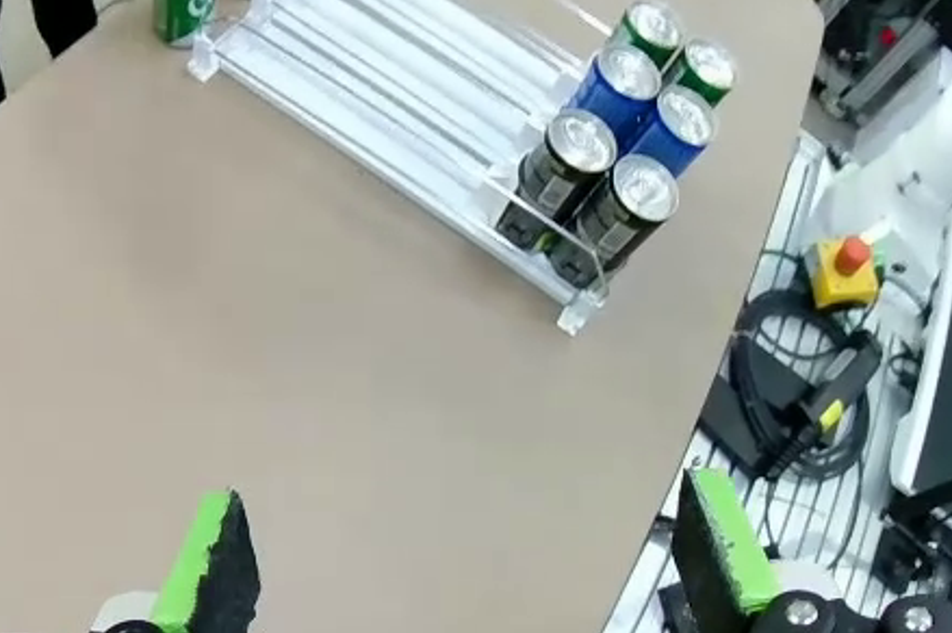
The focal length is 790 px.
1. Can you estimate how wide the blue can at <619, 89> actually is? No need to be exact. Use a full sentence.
The blue can at <619, 89> is approximately 5 cm in width.
